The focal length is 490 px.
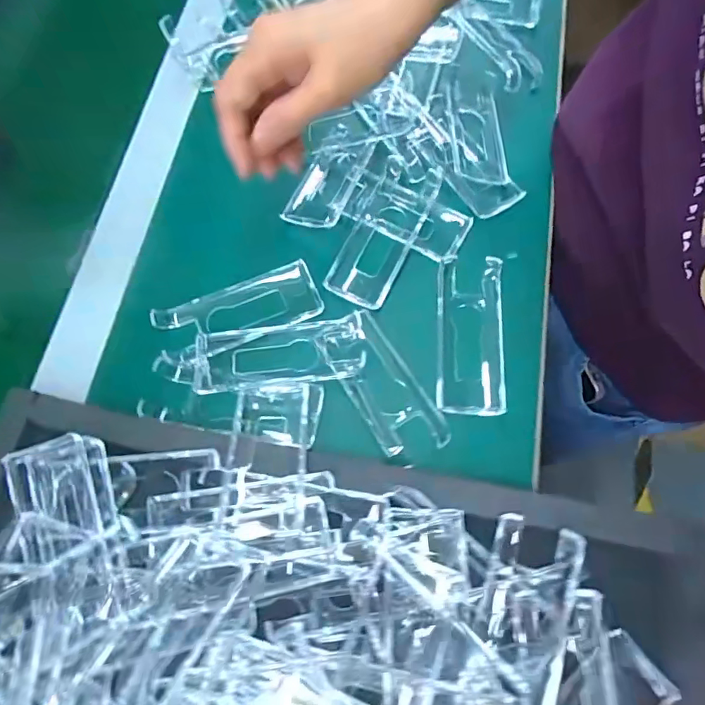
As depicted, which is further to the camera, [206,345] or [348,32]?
[206,345]

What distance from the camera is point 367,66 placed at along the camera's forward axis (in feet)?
0.856

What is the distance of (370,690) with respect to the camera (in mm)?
239

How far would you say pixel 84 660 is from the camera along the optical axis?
0.788ft

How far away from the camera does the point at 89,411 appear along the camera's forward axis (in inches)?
11.87

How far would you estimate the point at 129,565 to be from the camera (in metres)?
0.261

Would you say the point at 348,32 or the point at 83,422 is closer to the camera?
the point at 348,32

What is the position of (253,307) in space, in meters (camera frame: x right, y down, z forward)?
(-0.071, -0.032, 0.353)

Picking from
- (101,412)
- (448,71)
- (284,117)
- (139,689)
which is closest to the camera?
(139,689)

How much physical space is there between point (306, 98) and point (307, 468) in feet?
0.667

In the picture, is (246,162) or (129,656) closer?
(129,656)

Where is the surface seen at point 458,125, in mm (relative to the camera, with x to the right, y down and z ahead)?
(86, -182, 397)

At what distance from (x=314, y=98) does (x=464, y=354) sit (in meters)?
0.180

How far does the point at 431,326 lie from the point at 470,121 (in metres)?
0.171

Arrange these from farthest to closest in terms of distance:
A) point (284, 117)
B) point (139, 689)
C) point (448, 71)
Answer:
1. point (448, 71)
2. point (284, 117)
3. point (139, 689)

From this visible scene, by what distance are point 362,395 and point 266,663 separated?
15.7 cm

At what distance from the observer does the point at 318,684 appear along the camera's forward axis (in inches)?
9.53

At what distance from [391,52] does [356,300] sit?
0.479 feet

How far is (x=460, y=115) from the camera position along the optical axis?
400 mm

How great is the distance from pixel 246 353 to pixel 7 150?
0.882 feet

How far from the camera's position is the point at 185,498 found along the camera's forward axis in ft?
0.927

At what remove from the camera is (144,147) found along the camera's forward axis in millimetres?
420

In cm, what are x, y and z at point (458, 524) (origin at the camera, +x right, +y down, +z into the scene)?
(5.8, 9.4, 26.4)
